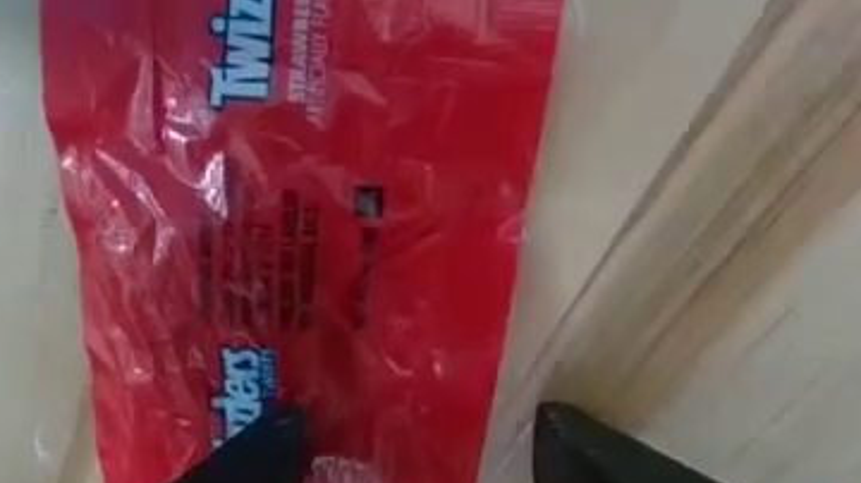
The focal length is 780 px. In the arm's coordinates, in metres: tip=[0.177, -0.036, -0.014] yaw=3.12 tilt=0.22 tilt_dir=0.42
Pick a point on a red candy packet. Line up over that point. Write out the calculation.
Red candy packet: at (300, 87)
Where the gripper would land: (422, 436)
Error right in the picture ≈ -0.015 m
Error up in the picture ≈ 0.049 m
Picture right, in the arm's axes = (cos(yaw), sin(yaw)) = (cos(3.12), sin(3.12)) = (-1.000, 0.022)
Picture up, in the arm's axes = (-sin(yaw), cos(yaw)) = (-0.022, -1.000)
Move = error right × picture right + error up × picture up = -0.015 × (-1.000, 0.022) + 0.049 × (-0.022, -1.000) = (0.014, -0.049) m
Target = tip + move = (0.177, -0.036) + (0.014, -0.049) = (0.191, -0.085) m
Distance to move = √(0.014² + (-0.049)²) = 0.051 m
Lined up before the move (within 0.02 m)? 0.051 ≥ 0.02, so no
